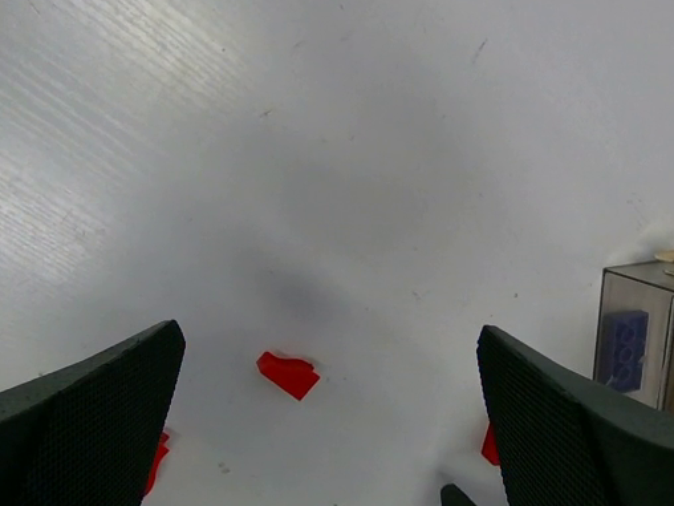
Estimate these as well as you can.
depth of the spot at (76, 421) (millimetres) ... 93
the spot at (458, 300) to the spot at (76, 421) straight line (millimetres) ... 274
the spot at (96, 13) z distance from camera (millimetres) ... 246
